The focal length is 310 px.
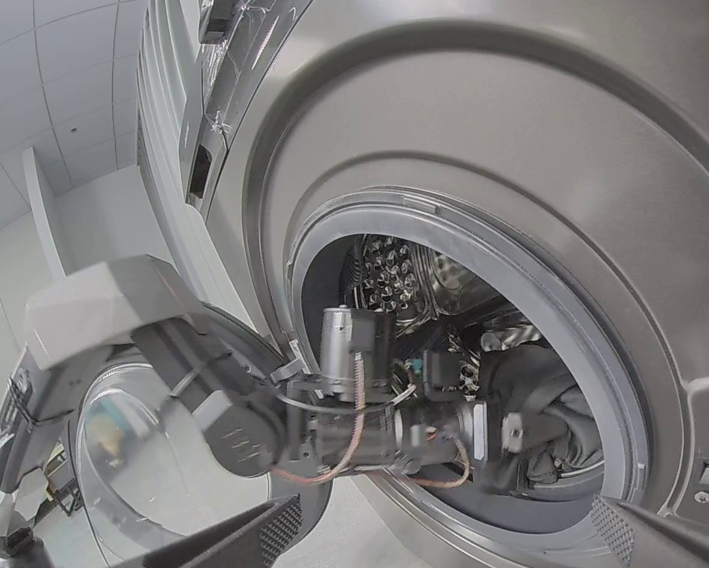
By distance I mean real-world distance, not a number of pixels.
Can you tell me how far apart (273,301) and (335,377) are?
163 millimetres

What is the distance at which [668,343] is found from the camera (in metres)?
0.07

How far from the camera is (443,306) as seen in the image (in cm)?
57.2

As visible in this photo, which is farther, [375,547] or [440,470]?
[375,547]

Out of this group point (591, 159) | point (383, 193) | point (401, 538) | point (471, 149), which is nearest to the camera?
point (591, 159)

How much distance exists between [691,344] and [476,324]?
0.47 metres

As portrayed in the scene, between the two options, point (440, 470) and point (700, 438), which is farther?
point (440, 470)

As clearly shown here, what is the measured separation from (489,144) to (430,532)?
444 mm

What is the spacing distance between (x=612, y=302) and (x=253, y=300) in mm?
387

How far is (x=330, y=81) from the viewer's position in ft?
0.49

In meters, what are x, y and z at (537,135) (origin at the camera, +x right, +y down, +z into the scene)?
(0.056, -0.052, 0.089)

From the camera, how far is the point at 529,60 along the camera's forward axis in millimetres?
78

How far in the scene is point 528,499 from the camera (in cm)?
21.7

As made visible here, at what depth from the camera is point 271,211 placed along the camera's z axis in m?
0.27

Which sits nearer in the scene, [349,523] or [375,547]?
[375,547]

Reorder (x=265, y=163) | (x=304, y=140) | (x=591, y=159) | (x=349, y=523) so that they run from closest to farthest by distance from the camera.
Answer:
1. (x=591, y=159)
2. (x=304, y=140)
3. (x=265, y=163)
4. (x=349, y=523)

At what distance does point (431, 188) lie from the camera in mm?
135

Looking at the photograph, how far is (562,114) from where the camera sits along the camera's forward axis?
0.08 m

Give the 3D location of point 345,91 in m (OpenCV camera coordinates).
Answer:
(-0.009, -0.094, 0.147)

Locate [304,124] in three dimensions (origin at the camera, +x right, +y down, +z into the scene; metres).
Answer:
(-0.032, -0.094, 0.184)

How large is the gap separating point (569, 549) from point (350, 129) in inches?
12.30

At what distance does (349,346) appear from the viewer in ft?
0.75
